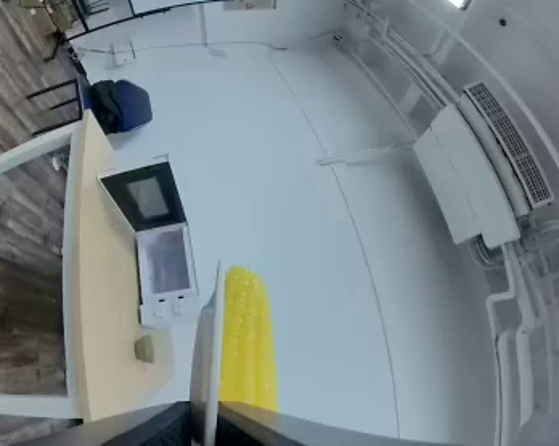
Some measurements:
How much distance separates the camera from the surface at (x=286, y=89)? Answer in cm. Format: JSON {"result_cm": 224.3}
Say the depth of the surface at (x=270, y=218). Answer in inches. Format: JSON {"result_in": 64.2}
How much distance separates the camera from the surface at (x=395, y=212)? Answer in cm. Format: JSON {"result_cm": 189.4}
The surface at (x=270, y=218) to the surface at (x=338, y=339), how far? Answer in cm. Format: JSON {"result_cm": 85.6}
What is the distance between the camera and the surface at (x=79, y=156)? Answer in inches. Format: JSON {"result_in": 21.4}
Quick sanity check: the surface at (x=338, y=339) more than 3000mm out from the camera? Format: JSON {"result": false}
